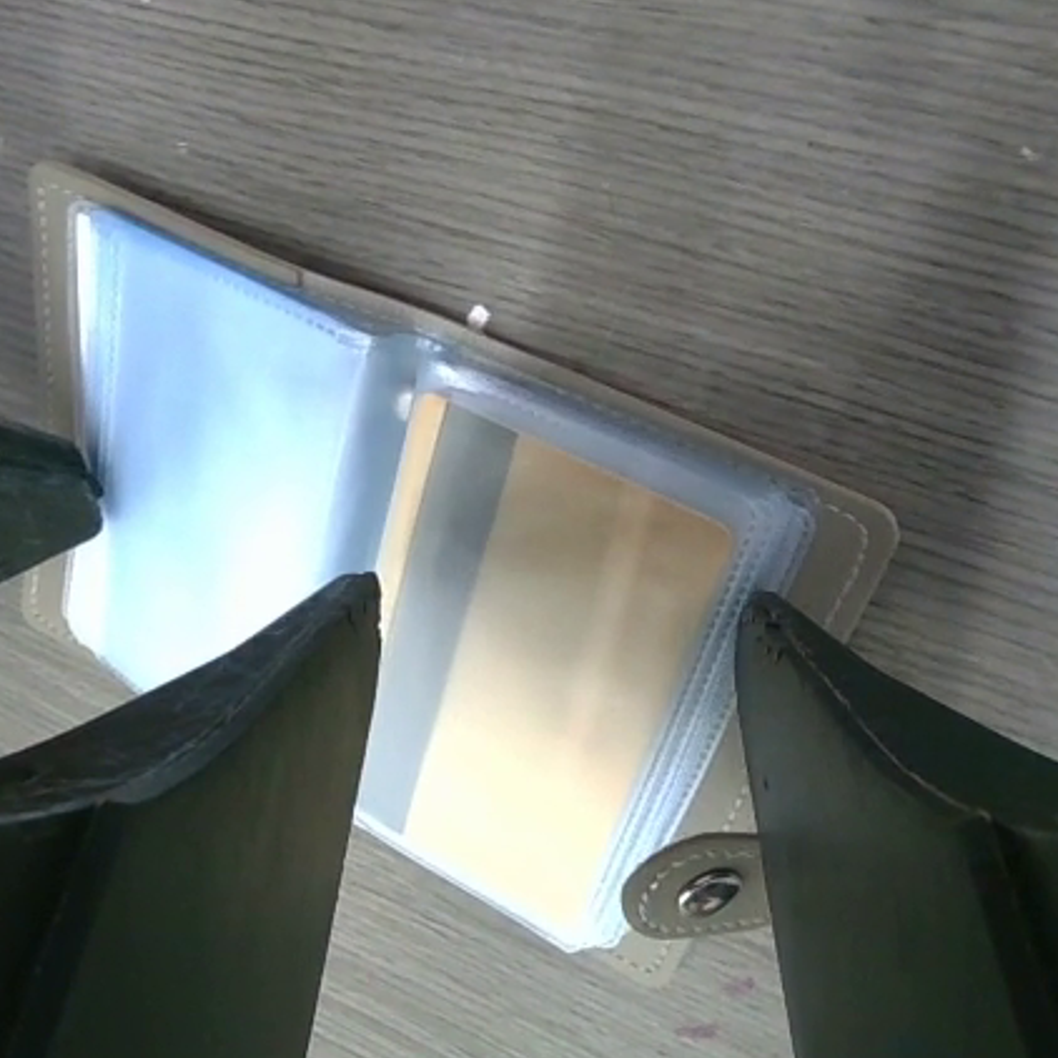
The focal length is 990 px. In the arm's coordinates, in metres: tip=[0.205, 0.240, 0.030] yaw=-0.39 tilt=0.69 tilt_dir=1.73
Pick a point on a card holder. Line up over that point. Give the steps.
Card holder: pixel (292, 429)
Where the gripper would land: (575, 587)
Gap right in the image ≈ -0.052 m
Gap up in the image ≈ 0.021 m
Image right, in the arm's axes = (cos(yaw), sin(yaw)) = (cos(-0.39), sin(-0.39)) = (0.925, -0.380)
Image up, in the arm's axes = (-sin(yaw), cos(yaw)) = (0.380, 0.925)
Move = gap right × image right + gap up × image up = -0.052 × (0.925, -0.380) + 0.021 × (0.380, 0.925) = (-0.040, 0.039) m
Goal = tip + move = (0.205, 0.240) + (-0.040, 0.039) = (0.165, 0.279) m
Length of the move = √((-0.040)² + 0.039²) = 0.056 m
Lined up before the move (within 0.02 m)? 0.056 ≥ 0.02, so no
